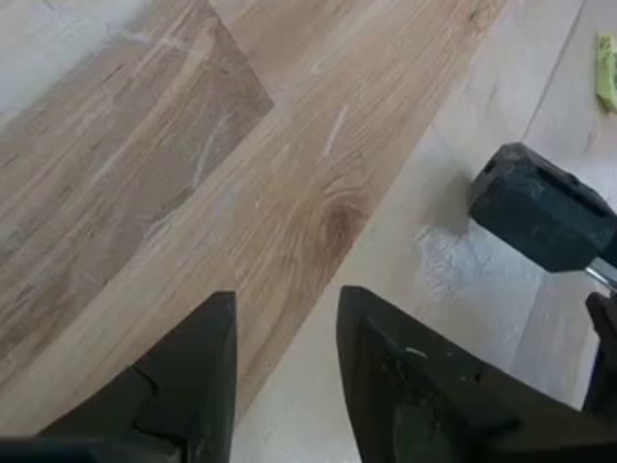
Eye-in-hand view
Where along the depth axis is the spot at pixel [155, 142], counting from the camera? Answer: 12.2 centimetres
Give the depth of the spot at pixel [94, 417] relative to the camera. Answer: 6.0 centimetres
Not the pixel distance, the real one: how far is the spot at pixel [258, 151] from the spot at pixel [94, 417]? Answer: 9.3 centimetres
